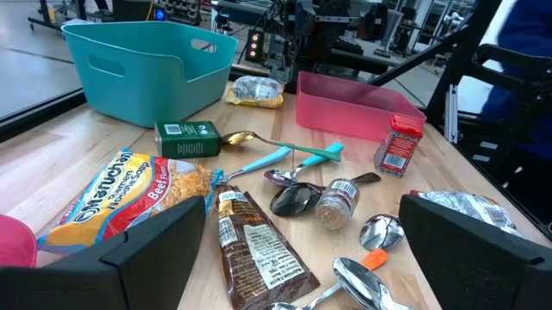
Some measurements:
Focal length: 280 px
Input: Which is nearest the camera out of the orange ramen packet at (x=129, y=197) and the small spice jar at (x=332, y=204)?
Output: orange ramen packet
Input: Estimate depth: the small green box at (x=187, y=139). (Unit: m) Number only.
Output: 0.370
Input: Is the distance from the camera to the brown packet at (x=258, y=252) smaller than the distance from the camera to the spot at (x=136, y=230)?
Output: Nope.
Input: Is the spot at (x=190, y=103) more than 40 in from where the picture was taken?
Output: Nope.
